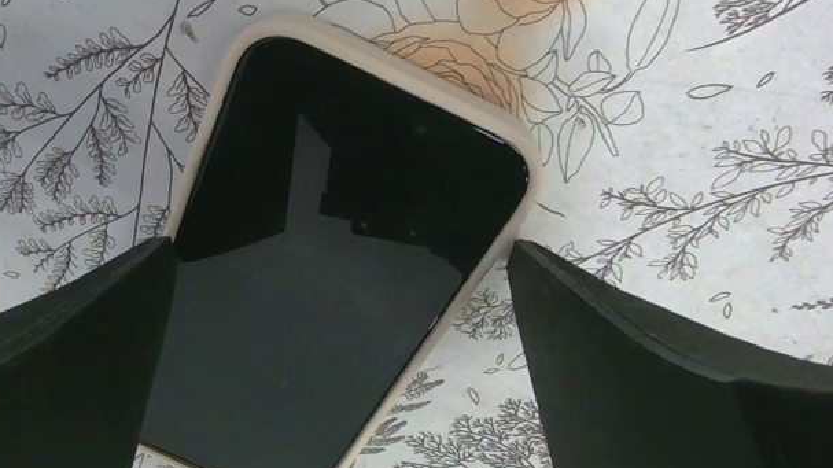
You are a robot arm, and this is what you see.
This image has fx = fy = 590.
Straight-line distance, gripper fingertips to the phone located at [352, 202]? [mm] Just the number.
15

